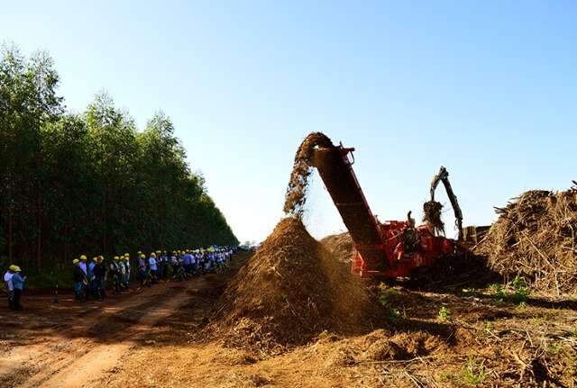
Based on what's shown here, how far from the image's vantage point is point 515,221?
19344 mm

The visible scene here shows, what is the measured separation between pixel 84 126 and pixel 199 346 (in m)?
22.0

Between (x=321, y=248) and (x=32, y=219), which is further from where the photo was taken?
(x=32, y=219)

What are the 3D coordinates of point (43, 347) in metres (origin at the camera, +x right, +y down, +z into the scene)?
(-5.28, 3.32, 10.53)

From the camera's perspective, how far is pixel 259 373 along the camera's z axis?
310 inches

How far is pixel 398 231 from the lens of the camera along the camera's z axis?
18.0 metres

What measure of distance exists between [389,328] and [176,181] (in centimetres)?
4468

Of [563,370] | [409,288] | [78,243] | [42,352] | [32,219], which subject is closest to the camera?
[563,370]

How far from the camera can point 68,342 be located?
11133mm

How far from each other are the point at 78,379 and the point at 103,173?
91.9 ft

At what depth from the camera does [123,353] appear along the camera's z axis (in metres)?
10.1

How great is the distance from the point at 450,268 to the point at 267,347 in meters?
12.8

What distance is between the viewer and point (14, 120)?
76.5 feet

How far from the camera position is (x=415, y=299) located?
1511 centimetres

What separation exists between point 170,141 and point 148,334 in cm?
3903

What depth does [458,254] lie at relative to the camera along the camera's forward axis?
20.5 meters

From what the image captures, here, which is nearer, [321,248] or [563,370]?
[563,370]

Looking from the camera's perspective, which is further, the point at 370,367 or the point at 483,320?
the point at 483,320

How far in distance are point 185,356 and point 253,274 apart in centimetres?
315

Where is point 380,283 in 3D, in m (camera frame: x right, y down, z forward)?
(3.40, 3.29, 17.98)

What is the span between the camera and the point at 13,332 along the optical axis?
12281 mm

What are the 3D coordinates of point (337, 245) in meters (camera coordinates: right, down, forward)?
(2.76, 2.89, 27.45)

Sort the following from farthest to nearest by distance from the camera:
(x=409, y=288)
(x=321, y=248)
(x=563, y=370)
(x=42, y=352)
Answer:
(x=409, y=288) → (x=321, y=248) → (x=42, y=352) → (x=563, y=370)
